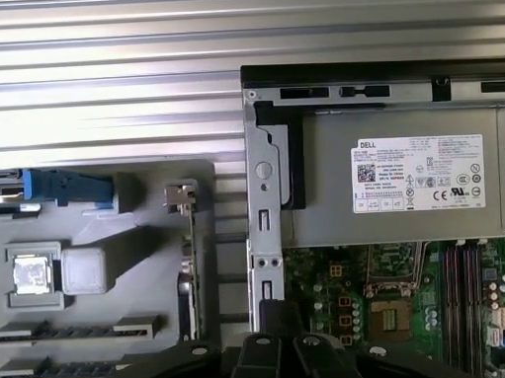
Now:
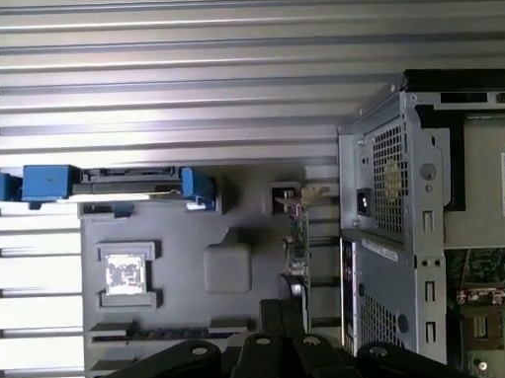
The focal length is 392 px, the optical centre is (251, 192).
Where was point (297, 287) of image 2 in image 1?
[187, 285]
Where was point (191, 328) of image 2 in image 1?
[100, 326]
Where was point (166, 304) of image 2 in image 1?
[75, 303]
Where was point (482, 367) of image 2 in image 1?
hidden
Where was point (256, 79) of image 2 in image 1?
[162, 75]
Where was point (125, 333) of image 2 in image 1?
[30, 332]
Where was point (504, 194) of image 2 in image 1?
[354, 191]
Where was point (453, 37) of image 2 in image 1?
[362, 28]
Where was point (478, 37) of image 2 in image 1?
[388, 27]
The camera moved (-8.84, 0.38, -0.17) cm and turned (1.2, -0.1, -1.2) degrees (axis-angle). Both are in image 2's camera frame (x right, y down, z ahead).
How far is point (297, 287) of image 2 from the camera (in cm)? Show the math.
Match in image 1: (187, 285)
Lens distortion: small
Without the rotation = (187, 285) rotated by (-1.2, 0.1, 1.2) degrees = (185, 292)
Parallax in x = 185 - 297 = -112 px
Pixels from centre = 185 - 251 = -66 px
Depth = (focal length * move right - pixels from centre * move ahead) / parallax = (392 * (-8.84) - (-66) * (-0.17)) / (-112) = (-3465.28 - 11.22) / (-112) = -3476.5 / (-112) = 31.0 cm
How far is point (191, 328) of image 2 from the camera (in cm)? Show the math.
Match in image 1: (100, 326)
Lens distortion: small
Without the rotation = (100, 326) rotated by (-1.2, 0.1, 1.2) degrees = (97, 332)
Parallax in x = 97 - 191 = -94 px
Pixels from centre = 97 - 251 = -154 px
Depth = (focal length * move right - pixels from centre * move ahead) / parallax = (392 * (-8.84) - (-154) * (-0.17)) / (-94) = (-3465.28 - 26.18) / (-94) = -3491.46 / (-94) = 37.1 cm
